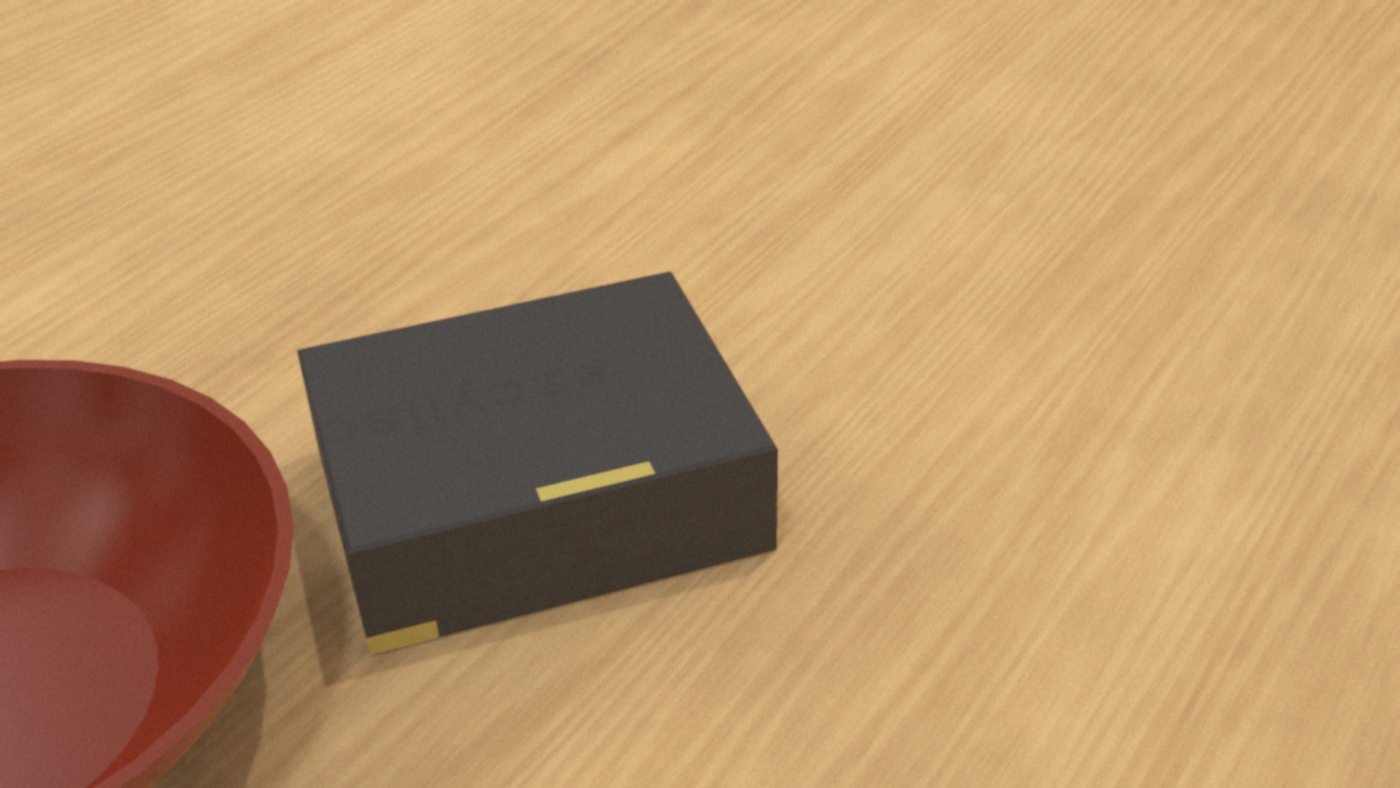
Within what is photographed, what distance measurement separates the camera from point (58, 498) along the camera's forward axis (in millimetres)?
350

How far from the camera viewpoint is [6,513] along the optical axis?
1.146ft

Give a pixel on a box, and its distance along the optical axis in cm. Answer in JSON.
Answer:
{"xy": [536, 457], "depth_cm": 33.1}

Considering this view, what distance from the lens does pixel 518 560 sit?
0.327 metres

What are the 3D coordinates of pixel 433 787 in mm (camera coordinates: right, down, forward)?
(-50, 74, 303)

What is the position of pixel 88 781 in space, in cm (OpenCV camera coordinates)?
(-11.4, 7.2, 30.1)

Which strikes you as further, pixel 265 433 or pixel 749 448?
pixel 265 433

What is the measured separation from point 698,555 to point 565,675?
1.56 inches

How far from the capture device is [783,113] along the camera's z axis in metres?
0.504

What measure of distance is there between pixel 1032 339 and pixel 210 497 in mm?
203

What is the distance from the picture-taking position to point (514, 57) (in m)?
0.538

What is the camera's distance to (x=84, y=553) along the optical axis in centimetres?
34.6

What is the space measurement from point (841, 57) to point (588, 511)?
0.258 m

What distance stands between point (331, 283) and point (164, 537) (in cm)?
11.3

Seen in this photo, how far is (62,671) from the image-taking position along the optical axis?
32.2cm

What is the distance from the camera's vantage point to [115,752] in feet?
1.004

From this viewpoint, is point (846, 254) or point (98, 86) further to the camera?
point (98, 86)

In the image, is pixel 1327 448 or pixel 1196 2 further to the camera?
pixel 1196 2
